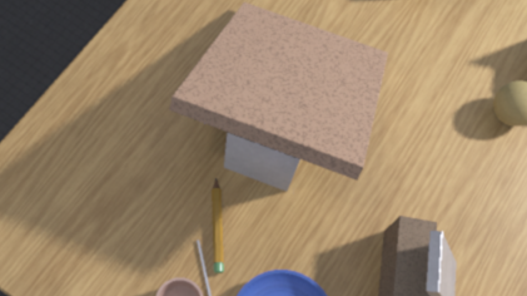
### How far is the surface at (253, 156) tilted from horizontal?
90 deg.

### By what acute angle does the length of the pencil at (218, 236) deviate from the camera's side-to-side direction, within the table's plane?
87 deg.

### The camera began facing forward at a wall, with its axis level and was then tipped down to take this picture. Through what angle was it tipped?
67 deg.

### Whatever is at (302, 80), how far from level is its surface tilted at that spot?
32 deg.

